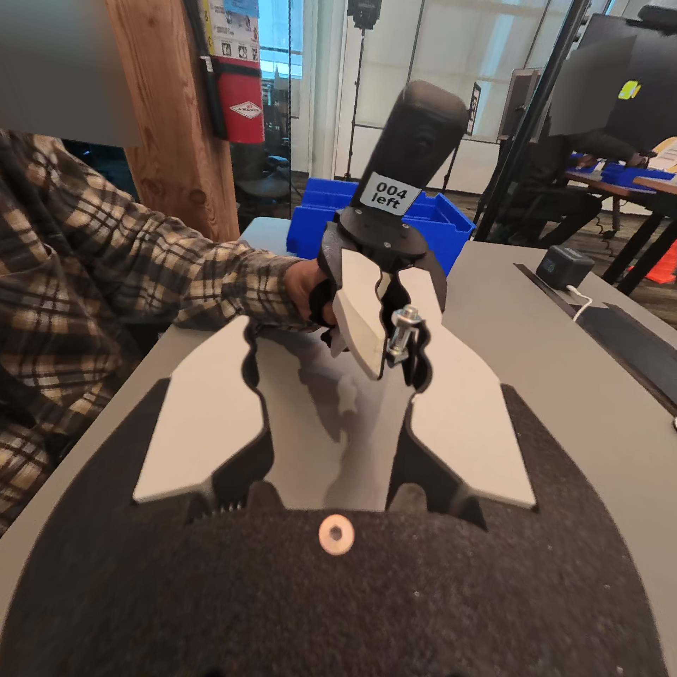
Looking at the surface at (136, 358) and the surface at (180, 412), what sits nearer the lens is the surface at (180, 412).
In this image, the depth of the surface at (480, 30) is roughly 3.678m.
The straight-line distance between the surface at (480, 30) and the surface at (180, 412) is 5.707m.
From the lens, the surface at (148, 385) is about 0.274m away.
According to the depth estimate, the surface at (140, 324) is 0.375m from the camera.
